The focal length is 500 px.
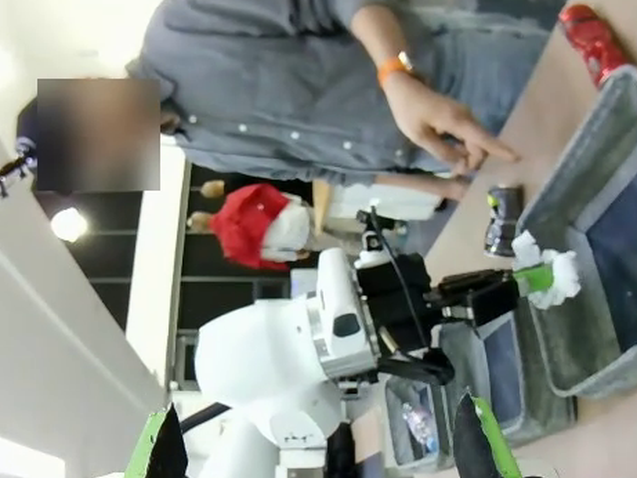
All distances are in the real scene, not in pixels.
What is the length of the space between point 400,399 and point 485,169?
1.989 feet

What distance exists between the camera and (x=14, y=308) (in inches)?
92.79

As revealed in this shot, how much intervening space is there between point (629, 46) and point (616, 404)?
400mm

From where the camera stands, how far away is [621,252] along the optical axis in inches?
19.69

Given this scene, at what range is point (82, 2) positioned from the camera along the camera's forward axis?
334.2 centimetres

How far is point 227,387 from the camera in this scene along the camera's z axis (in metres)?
0.463

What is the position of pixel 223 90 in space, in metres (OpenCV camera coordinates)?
(-0.166, -0.268, 0.877)

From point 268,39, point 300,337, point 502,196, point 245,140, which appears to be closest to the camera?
point 300,337

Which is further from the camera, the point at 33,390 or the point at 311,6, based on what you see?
the point at 33,390

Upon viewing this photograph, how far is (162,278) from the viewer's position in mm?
5454

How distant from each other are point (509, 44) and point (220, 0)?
51.3cm

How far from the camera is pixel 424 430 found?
103.6 centimetres

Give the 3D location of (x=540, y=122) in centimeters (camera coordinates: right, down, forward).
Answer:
(32.4, -17.3, 68.2)

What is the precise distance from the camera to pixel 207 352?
0.469 m

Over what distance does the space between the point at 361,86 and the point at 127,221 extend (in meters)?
5.068

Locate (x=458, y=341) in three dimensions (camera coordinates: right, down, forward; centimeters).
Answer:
(25.4, 18.2, 88.6)

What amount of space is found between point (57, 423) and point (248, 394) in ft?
9.573

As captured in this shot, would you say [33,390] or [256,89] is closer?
[256,89]

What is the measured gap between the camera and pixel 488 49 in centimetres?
84.2

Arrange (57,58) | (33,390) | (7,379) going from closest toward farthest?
(7,379)
(33,390)
(57,58)

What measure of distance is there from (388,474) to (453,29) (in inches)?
73.93

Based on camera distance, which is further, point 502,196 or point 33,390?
point 33,390

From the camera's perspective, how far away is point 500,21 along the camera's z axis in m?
0.870
